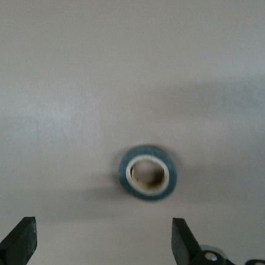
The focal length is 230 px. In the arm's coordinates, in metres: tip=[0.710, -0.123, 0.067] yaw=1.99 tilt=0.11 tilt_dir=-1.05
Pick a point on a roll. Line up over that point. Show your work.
Roll: pixel (147, 172)
Spot straight below the gripper: (115, 201)
Gap right in the picture ≈ 0.033 m
Gap up in the picture ≈ 0.029 m
Picture right, in the arm's axes = (cos(yaw), sin(yaw)) = (cos(1.99), sin(1.99)) = (-0.407, 0.913)
Picture up, in the arm's axes = (-sin(yaw), cos(yaw)) = (-0.913, -0.407)
Move = gap right × picture right + gap up × picture up = 0.033 × (-0.407, 0.913) + 0.029 × (-0.913, -0.407) = (-0.040, 0.018) m
Target = tip + move = (0.710, -0.123) + (-0.040, 0.018) = (0.670, -0.105) m
Length of the move = √((-0.040)² + 0.018²) = 0.044 m
Lined up before the move (within 0.02 m)? 0.044 ≥ 0.02, so no
